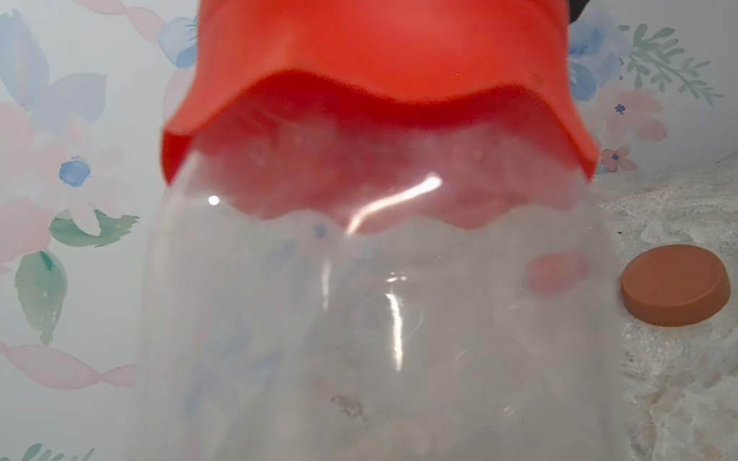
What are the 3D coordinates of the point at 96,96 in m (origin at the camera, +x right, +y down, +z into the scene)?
(-0.303, -0.139, 0.546)

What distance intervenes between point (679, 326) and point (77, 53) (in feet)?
2.120

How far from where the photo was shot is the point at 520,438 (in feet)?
0.200

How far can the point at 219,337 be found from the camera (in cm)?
5.9

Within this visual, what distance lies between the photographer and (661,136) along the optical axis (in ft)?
2.038

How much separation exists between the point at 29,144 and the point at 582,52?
0.644 meters

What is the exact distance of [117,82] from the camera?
562 mm

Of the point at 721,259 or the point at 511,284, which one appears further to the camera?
the point at 721,259

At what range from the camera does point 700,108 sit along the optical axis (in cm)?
57.9

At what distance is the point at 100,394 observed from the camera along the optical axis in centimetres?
54.0

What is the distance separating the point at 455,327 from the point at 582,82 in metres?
0.671

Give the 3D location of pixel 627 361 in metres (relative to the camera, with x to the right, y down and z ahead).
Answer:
(0.218, 0.104, 0.405)

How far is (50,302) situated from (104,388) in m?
0.107

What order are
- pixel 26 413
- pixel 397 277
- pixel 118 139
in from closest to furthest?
pixel 397 277, pixel 26 413, pixel 118 139

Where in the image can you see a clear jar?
[364, 402]

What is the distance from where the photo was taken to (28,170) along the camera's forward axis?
1.650ft

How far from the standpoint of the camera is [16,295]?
0.492m
